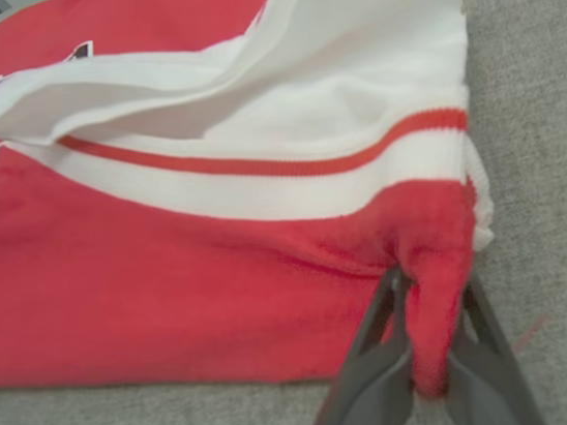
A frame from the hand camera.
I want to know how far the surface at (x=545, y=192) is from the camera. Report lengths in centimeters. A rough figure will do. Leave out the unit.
10
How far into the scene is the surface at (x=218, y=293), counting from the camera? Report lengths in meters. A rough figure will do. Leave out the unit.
0.13
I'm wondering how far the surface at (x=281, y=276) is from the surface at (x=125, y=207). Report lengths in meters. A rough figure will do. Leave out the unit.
0.05
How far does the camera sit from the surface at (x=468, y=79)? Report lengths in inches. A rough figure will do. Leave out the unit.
5
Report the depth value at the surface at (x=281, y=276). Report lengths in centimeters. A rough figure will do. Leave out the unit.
12
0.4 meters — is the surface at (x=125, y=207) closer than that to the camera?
Yes
